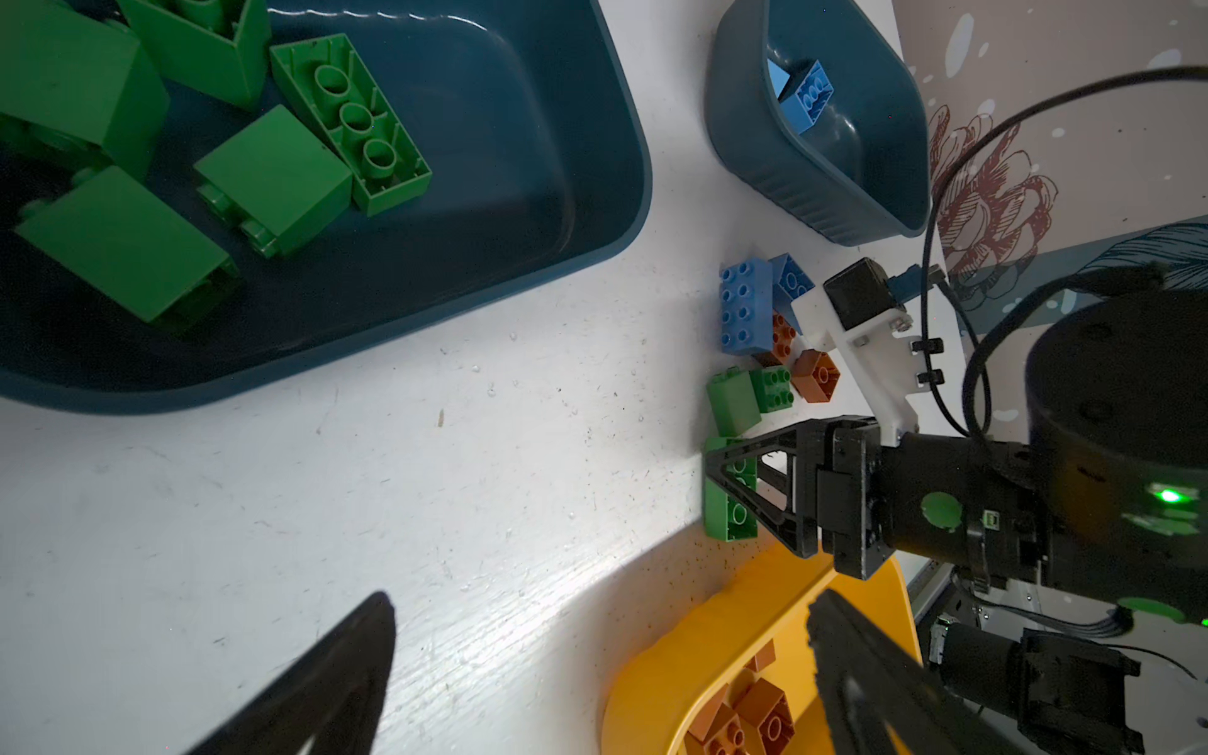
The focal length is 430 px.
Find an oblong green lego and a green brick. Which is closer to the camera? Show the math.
Oblong green lego: at (321, 74), depth ~ 18.0 cm
Green brick: at (274, 187), depth ~ 15.8 cm
Depths: 15.8 < 18.0
Closer: green brick
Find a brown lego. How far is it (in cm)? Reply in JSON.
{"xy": [815, 375], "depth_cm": 35.6}
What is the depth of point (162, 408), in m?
0.12
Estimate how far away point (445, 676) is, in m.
0.20
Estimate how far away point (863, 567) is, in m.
0.20
